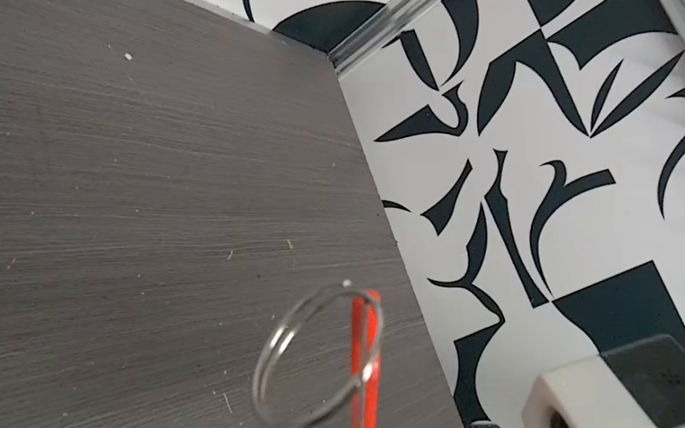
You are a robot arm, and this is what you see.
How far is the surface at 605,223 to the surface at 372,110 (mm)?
400 millimetres
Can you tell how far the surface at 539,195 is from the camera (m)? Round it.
0.78 metres
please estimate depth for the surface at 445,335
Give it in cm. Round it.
85 centimetres
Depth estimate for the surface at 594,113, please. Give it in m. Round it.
0.74 metres
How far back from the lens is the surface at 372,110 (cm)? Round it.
94 centimetres
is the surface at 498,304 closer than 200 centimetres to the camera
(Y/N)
Y
